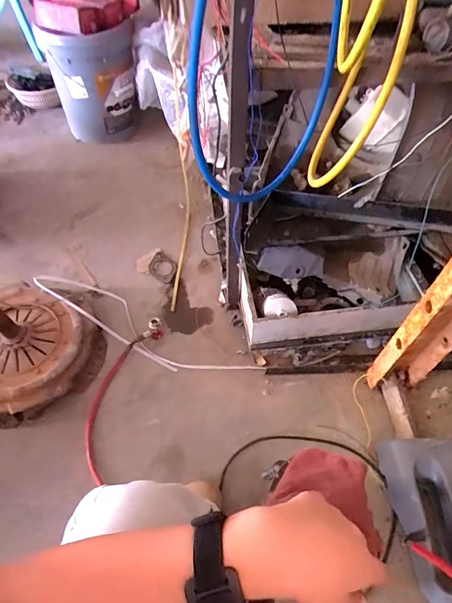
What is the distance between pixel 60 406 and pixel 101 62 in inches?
46.26

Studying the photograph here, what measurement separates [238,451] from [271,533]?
61.8cm

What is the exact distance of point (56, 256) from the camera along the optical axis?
1166 millimetres

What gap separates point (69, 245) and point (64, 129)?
74.9 cm

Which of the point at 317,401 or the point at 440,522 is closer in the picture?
the point at 440,522

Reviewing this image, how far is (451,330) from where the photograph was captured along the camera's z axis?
0.787m

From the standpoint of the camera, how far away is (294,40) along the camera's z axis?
0.710 metres

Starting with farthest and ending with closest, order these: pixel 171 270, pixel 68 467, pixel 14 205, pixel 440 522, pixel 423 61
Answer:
pixel 14 205 → pixel 171 270 → pixel 68 467 → pixel 440 522 → pixel 423 61

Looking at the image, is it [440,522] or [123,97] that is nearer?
[440,522]

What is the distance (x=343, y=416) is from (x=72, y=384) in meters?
0.626

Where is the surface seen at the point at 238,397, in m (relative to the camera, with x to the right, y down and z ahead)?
(0.030, 0.222, 0.936)

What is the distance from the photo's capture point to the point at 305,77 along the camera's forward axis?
25.47 inches

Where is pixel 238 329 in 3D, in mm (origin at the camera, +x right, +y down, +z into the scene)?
(32, 72, 1043)

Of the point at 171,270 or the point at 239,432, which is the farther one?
the point at 171,270

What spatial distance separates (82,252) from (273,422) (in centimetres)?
72.3

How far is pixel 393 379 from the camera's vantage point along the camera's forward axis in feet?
3.123

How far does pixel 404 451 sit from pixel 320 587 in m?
0.600

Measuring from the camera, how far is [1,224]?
1399mm

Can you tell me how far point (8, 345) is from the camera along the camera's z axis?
3.075 feet

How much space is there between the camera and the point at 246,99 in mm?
626

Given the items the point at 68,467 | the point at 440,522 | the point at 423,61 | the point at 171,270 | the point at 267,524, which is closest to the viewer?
the point at 267,524

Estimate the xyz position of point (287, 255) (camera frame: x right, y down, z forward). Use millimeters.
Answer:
(135, -101, 894)

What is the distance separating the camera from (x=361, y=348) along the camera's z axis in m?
0.997
